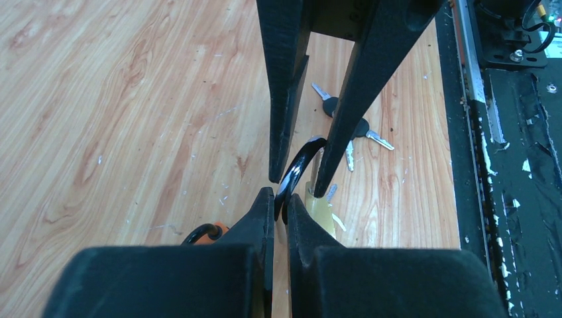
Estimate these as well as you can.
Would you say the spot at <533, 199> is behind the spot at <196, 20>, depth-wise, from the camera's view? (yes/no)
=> no
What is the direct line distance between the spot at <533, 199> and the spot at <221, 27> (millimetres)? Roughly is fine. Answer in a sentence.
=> From the spot at <533, 199> to the spot at <221, 27> it is 399 millimetres.
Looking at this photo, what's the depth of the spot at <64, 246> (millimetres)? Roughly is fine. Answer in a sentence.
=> Along the camera's viewing axis, the spot at <64, 246> is 254 millimetres out.
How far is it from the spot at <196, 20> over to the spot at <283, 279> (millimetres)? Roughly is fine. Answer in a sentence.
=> The segment joining the spot at <196, 20> and the spot at <283, 279> has a length of 353 millimetres.
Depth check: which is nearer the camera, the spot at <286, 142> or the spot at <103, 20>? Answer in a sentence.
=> Looking at the spot at <286, 142> and the spot at <103, 20>, what sits nearer the lens is the spot at <286, 142>.
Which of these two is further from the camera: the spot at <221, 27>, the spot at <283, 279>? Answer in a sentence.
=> Ranking the spot at <221, 27> and the spot at <283, 279> by depth, the farther comes out as the spot at <221, 27>.
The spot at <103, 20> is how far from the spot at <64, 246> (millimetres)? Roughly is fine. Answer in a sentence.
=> The distance separating the spot at <64, 246> and the spot at <103, 20> is roughly 317 millimetres.
